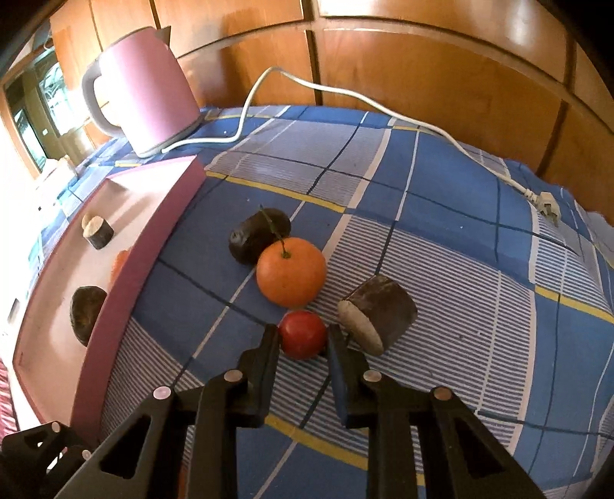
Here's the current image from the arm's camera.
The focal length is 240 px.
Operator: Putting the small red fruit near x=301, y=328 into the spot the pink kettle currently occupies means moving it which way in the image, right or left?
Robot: left
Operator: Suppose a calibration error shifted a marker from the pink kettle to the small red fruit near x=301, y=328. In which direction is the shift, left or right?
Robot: right
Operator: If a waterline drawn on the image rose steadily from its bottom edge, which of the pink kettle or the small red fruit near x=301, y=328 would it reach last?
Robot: the pink kettle
